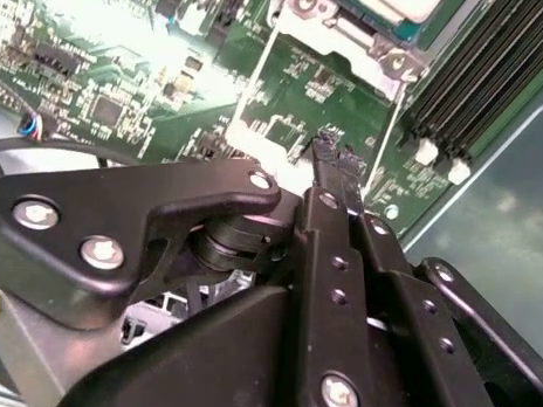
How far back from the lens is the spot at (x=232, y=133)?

16.8 centimetres

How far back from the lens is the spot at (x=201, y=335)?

7.0 centimetres

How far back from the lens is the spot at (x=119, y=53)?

19.5 centimetres

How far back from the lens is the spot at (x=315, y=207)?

11.4 centimetres

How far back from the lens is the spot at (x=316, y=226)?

10.6 centimetres

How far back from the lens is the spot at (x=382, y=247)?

11.6 centimetres

